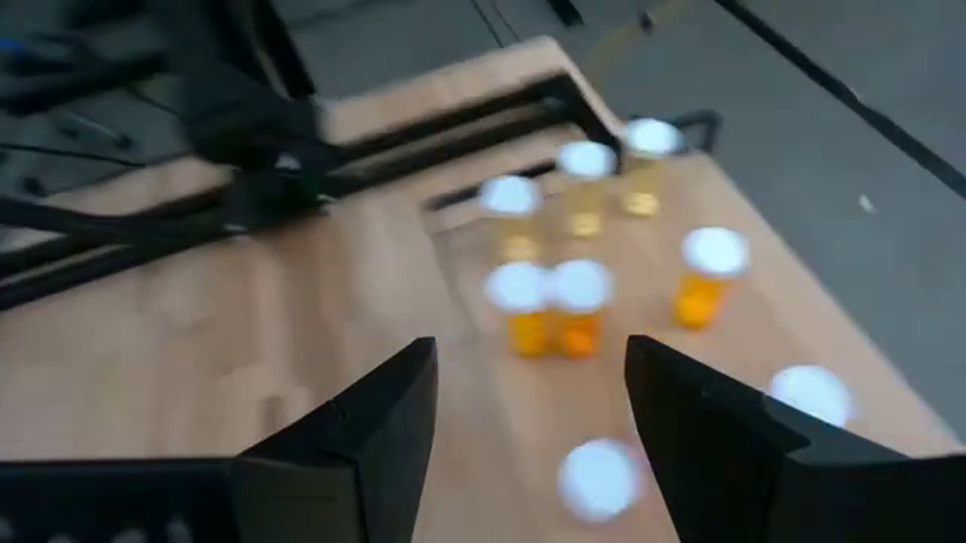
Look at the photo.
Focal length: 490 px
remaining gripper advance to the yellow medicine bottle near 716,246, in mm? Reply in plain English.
Depth-wise, along the approach, the yellow medicine bottle near 716,246 lies in front of the fingers by 124 millimetres.
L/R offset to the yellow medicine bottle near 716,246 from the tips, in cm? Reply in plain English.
To line the gripper up with the yellow medicine bottle near 716,246, it needs to move 9.4 centimetres right.
